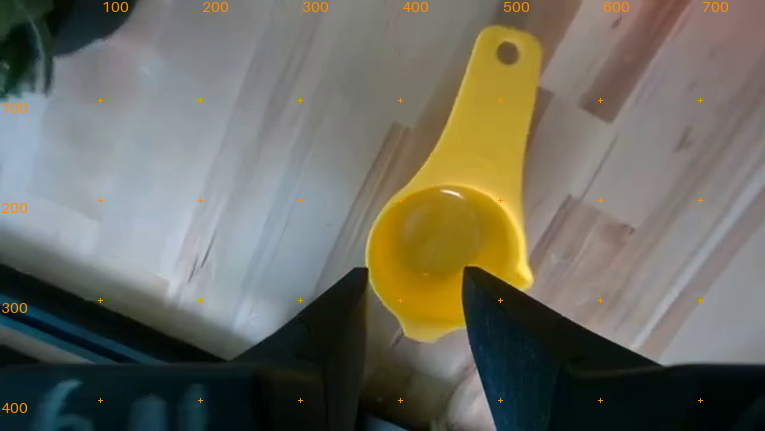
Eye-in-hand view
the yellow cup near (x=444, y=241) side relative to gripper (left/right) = Right
